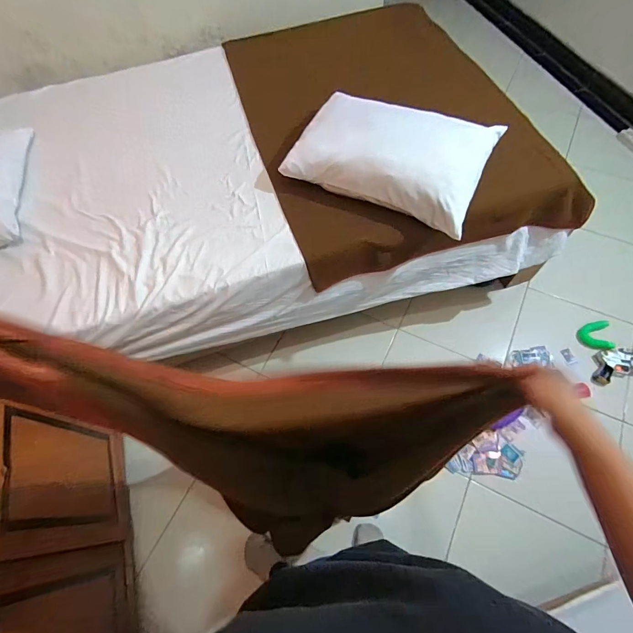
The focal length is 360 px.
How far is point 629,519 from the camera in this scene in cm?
35.5

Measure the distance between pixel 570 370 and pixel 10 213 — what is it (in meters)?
1.899

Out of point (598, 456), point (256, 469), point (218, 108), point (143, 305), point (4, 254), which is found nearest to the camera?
point (598, 456)

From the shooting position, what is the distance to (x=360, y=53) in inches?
56.33

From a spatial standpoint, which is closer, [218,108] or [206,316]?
[206,316]

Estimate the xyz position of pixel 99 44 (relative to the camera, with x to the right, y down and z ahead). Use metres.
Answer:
(-0.902, -1.127, 1.496)

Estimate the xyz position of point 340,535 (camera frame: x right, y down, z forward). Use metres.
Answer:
(0.074, 0.659, 1.085)

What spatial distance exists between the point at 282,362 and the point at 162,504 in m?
0.623

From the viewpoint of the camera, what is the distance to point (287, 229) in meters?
1.022

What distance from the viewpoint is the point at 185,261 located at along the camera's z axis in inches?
38.72

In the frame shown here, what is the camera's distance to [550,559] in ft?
3.214

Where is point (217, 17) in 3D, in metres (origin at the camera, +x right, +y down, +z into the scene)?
(-0.398, -1.200, 1.444)

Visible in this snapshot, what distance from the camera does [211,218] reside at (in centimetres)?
105.8

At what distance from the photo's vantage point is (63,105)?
1372 mm

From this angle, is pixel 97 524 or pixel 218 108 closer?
pixel 97 524

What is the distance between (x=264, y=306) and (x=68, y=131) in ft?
3.300

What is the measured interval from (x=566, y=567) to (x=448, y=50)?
1694 millimetres

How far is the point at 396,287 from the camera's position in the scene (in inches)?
45.79

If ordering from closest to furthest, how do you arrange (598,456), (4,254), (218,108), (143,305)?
(598,456), (143,305), (4,254), (218,108)

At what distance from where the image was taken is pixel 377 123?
944 millimetres

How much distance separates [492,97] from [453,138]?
485 mm

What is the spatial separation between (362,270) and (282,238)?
0.801ft

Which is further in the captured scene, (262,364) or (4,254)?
(262,364)
